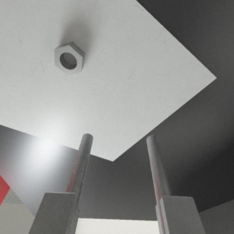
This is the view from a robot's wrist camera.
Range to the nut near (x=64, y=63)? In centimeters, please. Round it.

20 centimetres

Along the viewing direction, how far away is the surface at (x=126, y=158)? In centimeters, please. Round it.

41 centimetres

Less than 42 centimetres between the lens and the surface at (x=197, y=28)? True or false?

True

